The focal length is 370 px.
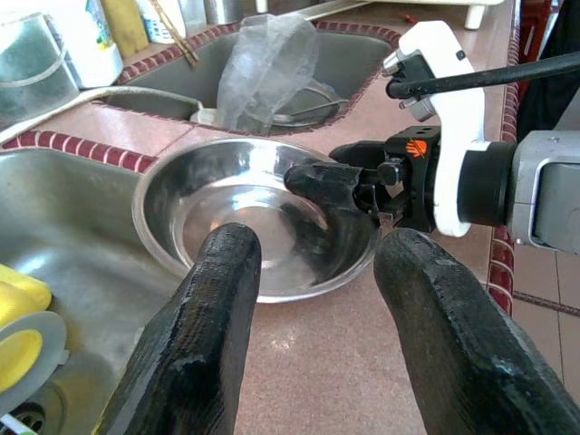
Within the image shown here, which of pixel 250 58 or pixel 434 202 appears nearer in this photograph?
pixel 434 202

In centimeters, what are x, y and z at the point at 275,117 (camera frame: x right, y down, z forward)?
(-2.9, -18.2, 65.4)

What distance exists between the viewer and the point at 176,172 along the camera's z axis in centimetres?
25.9

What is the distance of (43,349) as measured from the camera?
13.40 inches

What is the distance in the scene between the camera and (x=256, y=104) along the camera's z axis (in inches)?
23.86

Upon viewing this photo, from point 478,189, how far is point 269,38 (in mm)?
558

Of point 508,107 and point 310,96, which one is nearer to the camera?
point 508,107

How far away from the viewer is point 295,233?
0.255 meters

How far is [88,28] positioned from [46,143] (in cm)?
15.3

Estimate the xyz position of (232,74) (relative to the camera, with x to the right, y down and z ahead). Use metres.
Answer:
(-0.103, -0.249, 0.628)

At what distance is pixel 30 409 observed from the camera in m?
0.330

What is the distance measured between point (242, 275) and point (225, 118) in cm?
56.6

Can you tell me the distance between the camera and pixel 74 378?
0.349 metres

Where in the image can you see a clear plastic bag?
(272,62)

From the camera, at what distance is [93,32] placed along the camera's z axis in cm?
42.9

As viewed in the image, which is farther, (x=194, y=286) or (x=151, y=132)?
(x=151, y=132)

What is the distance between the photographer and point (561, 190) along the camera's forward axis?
16.6 cm

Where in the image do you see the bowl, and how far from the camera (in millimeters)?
(217, 204), 277 millimeters

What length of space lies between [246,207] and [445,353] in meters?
0.230
